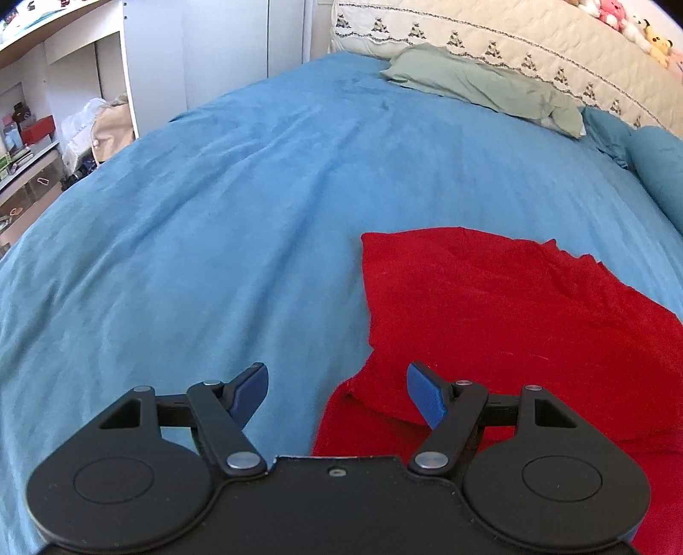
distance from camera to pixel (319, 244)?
Pixel (319, 244) sits about 0.260 metres away.
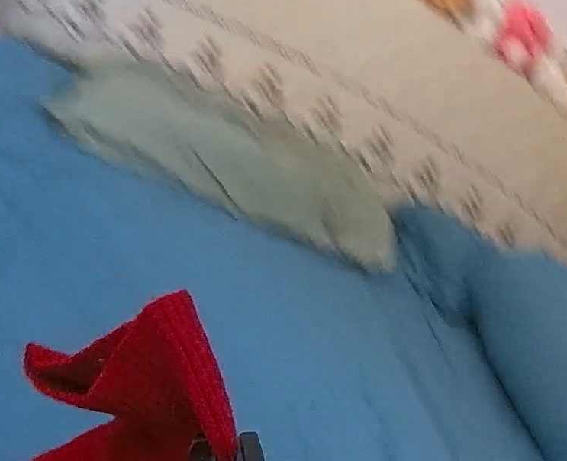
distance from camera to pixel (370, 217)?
Pixel (370, 217) sits about 1.065 metres away.
